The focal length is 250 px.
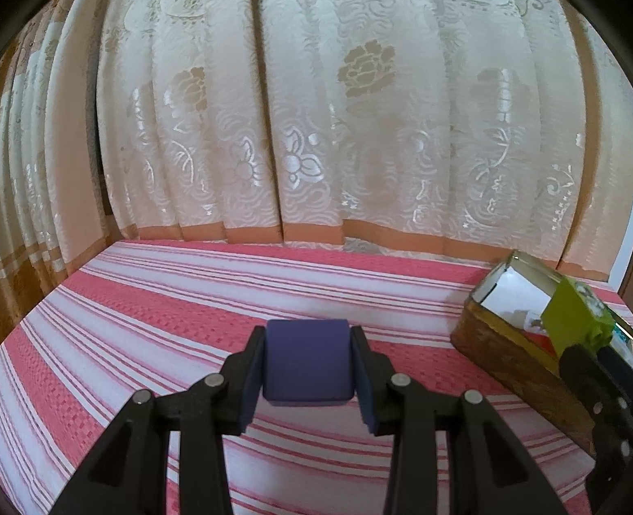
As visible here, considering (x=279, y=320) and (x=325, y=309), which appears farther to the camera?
(x=325, y=309)

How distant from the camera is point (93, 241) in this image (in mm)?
366

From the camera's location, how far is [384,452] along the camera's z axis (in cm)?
12.2

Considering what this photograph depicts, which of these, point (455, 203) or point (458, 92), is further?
point (455, 203)

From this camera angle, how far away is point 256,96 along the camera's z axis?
0.870 feet

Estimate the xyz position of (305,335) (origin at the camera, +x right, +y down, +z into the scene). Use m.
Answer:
(-0.005, 0.034, 0.106)

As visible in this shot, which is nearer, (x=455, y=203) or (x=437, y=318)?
(x=437, y=318)

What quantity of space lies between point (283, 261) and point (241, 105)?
0.731 feet

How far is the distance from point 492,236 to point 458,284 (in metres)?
0.109

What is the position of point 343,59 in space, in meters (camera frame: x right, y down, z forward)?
(0.041, -0.277, 0.266)

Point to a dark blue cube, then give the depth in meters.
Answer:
(307, 369), 0.097 meters

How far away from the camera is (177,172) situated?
0.344 metres

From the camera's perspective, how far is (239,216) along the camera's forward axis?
0.366m

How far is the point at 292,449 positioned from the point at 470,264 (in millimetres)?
355

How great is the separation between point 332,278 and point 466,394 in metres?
0.245

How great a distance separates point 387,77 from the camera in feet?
0.799

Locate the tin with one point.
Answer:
(502, 350)

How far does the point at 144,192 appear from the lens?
0.363m

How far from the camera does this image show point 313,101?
10.21 inches

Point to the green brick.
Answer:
(576, 318)
